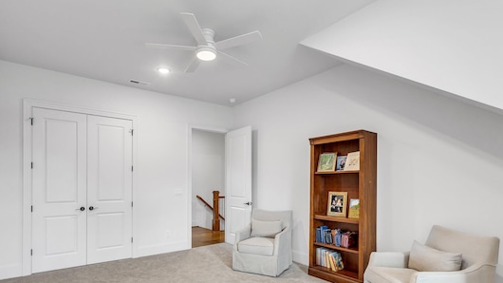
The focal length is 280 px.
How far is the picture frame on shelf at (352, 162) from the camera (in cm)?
332.4
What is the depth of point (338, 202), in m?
3.573
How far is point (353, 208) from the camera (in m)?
3.381
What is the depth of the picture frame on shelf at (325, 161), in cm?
360.7
